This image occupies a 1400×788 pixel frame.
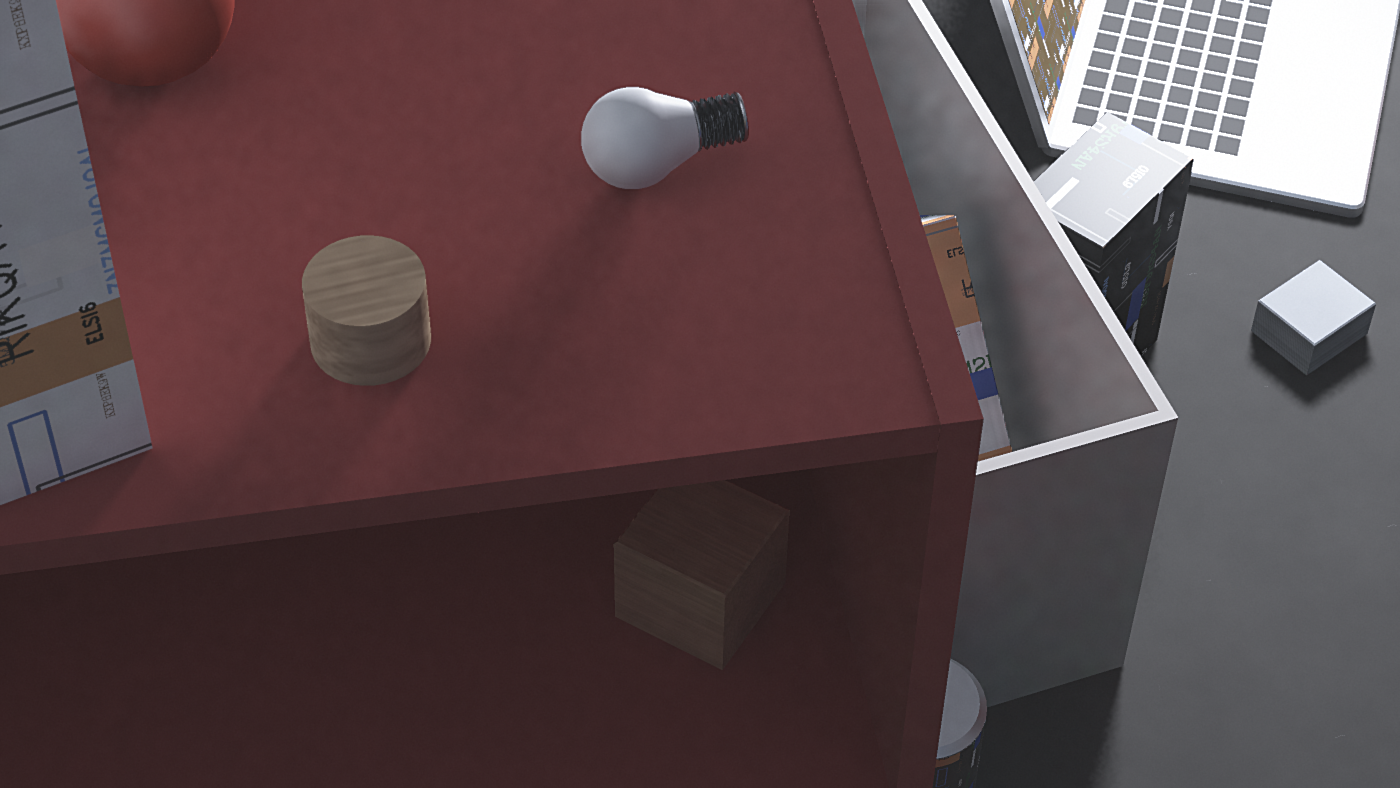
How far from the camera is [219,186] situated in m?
0.91

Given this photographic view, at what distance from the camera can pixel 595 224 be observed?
899 millimetres

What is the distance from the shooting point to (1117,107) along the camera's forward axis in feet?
6.13

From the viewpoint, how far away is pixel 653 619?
104.9 centimetres

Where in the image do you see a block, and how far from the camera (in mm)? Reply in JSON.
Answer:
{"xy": [1313, 317], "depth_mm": 1726}

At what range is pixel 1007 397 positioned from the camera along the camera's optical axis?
1.64 meters

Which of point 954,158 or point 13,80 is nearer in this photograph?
point 13,80

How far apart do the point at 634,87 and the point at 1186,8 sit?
1.11 metres

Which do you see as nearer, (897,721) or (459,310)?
(459,310)

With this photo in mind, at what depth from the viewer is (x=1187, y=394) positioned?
1.72 meters

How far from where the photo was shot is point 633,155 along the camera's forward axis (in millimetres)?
886

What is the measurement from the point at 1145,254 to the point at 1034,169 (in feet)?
0.71

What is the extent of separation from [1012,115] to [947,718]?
23.02 inches

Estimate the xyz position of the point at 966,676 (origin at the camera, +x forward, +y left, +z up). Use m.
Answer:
(1.438, -0.137, -0.145)

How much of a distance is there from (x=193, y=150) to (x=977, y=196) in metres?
0.76

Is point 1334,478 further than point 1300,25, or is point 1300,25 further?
point 1300,25

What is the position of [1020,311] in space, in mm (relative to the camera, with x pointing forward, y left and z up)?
(1581, -181, 47)

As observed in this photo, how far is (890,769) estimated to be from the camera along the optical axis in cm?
100.9
